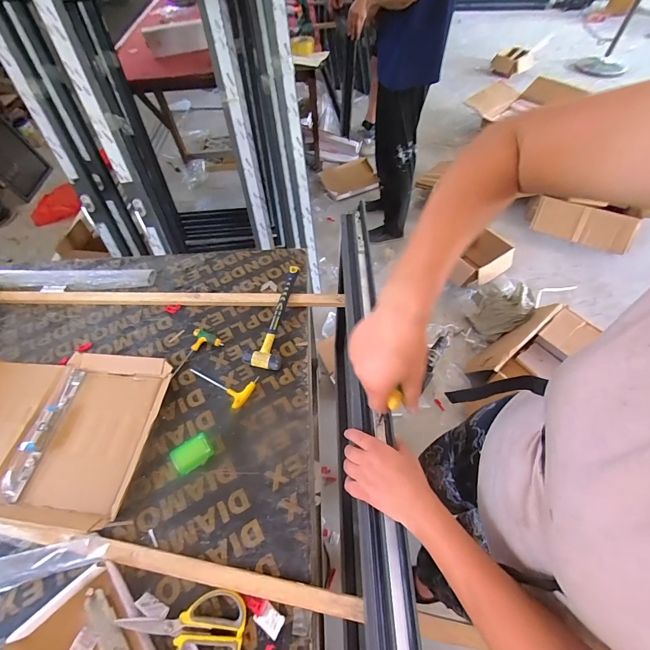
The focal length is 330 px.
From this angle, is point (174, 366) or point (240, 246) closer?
point (174, 366)

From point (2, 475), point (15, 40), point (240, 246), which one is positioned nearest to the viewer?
point (2, 475)

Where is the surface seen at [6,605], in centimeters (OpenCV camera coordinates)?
(-47.4, 41.6, 47.0)

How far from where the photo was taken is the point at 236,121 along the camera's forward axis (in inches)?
52.16

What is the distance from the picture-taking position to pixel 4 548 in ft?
1.644

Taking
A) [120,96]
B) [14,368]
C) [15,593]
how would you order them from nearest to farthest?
[15,593]
[14,368]
[120,96]

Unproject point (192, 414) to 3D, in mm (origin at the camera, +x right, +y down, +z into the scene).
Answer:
(-257, 173, 624)

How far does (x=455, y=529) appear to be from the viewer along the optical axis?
1.281ft

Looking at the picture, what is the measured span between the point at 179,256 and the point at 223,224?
5.115ft

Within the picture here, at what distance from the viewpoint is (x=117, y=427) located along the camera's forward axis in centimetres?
61.0

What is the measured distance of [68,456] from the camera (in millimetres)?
581

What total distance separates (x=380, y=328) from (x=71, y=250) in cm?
205.1

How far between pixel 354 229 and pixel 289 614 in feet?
2.574

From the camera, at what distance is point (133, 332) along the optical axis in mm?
741

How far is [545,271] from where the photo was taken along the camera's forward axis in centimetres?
200.7

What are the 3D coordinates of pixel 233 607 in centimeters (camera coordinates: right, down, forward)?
(-13.2, 40.6, 46.6)

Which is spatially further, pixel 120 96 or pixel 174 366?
pixel 120 96

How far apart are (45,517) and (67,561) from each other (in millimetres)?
81

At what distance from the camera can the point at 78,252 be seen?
173.7cm

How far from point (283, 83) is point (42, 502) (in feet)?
4.386

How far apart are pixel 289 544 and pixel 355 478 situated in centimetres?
15.3

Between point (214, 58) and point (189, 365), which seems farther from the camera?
point (214, 58)

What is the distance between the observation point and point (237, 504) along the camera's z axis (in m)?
0.537
